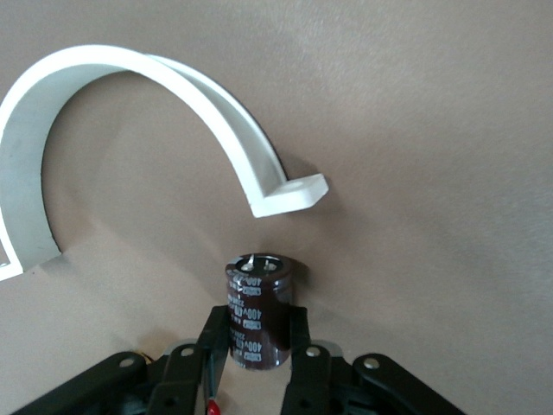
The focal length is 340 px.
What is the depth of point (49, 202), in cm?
19.9
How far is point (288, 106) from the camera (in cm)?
14.0
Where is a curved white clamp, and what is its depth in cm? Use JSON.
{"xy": [220, 118], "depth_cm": 12.5}
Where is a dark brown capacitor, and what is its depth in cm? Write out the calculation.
Pixel: (257, 309)
Opposite edges: (258, 253), (262, 369)
Size in pixels = √((262 − 258)² + (369 − 253)²) = 116 px
Real size ≈ 5.0 cm
Depth = focal length × real size ÷ size in pixels = 340 × 5.0 ÷ 116 = 14.7 cm
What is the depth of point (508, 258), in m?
0.132
